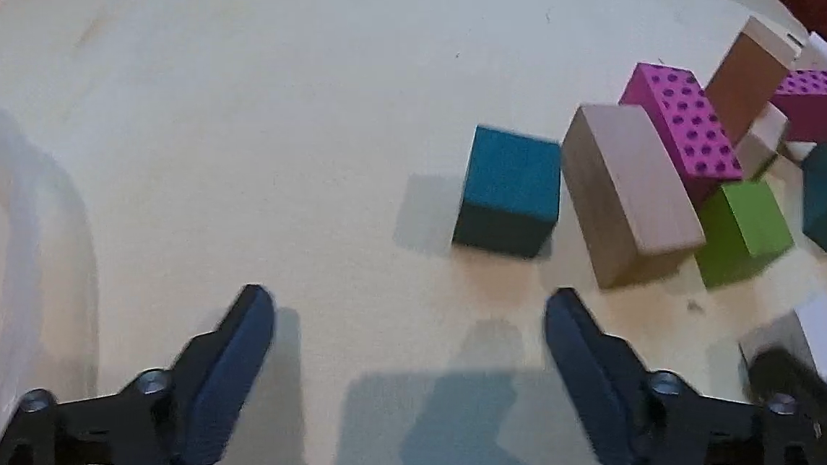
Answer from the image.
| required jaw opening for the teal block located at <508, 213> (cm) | 2.8 |
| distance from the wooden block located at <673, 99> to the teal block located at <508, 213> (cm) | 9.0 |
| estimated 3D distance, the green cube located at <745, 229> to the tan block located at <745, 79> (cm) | 7.5 |
